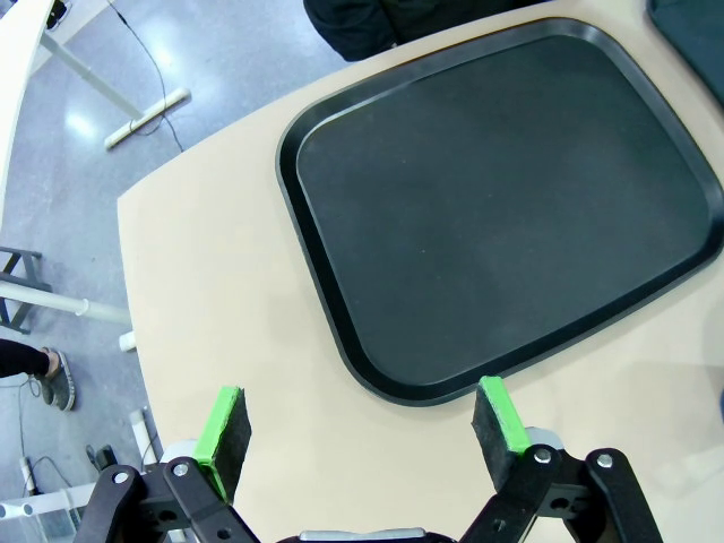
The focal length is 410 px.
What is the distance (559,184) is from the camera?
284 mm

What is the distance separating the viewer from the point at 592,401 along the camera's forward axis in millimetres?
249

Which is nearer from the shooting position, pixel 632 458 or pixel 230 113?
pixel 632 458

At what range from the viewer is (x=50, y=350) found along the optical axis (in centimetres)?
141.8

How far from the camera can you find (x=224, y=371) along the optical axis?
1.026 ft

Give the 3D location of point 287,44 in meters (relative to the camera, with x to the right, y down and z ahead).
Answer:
(-0.308, -0.980, 1.507)

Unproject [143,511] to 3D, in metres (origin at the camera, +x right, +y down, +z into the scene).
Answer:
(-0.055, 0.059, 0.081)

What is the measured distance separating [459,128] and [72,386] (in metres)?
1.765

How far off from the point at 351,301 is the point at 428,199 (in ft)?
0.315

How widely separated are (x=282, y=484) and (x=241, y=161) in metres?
0.279

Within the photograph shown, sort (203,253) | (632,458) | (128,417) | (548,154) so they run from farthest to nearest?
(128,417)
(203,253)
(548,154)
(632,458)

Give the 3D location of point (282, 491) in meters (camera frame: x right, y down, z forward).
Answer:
(-0.061, 0.164, 0.282)

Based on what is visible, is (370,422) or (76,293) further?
(76,293)

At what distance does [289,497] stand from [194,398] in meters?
0.113

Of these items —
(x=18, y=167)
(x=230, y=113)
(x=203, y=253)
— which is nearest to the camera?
(x=203, y=253)

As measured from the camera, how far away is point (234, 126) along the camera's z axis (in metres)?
0.366

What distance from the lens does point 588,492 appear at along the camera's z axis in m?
0.082

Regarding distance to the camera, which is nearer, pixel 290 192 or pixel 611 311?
pixel 611 311

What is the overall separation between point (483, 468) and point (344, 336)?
13.7cm

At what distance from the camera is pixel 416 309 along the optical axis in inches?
11.33

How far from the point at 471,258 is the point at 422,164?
85mm

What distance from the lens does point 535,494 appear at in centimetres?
7.9

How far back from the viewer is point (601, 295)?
0.854 feet
